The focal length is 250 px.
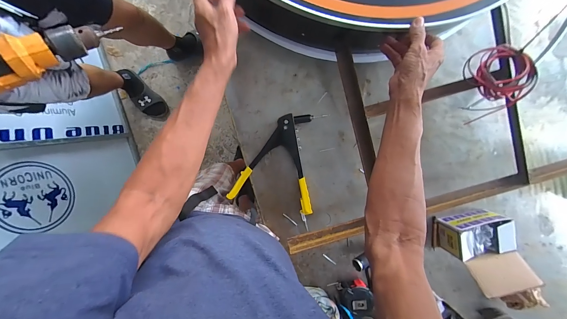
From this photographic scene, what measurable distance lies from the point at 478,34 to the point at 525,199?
0.44 metres

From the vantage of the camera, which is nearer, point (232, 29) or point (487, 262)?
point (232, 29)

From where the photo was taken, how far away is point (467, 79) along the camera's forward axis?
516mm

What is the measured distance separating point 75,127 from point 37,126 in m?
0.13

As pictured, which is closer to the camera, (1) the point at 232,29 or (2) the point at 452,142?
(1) the point at 232,29

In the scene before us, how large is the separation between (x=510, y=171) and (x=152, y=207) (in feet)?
2.58

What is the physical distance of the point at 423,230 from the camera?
1.194 feet

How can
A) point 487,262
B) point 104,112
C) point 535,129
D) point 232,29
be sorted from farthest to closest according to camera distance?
point 104,112 → point 535,129 → point 487,262 → point 232,29

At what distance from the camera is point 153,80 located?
1.27 m

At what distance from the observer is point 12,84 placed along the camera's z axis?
1.078ft

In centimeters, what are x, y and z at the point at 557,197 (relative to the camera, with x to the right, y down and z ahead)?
(73.0, 10.0, 67.3)

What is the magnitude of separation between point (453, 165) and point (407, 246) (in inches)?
15.50

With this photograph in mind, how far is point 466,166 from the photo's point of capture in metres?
0.65

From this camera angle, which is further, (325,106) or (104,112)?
(104,112)

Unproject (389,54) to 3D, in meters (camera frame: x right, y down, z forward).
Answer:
(0.199, -0.198, 0.476)

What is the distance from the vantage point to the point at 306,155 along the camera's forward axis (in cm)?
59.9

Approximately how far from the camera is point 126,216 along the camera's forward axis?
0.28m

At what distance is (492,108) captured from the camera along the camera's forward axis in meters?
0.55

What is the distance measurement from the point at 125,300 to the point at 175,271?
100 mm

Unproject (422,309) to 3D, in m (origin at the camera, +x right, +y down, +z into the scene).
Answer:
(0.155, 0.167, 0.280)

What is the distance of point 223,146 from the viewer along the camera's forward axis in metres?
1.33

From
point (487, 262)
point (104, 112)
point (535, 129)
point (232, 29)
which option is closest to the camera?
point (232, 29)

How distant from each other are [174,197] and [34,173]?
2.873 ft
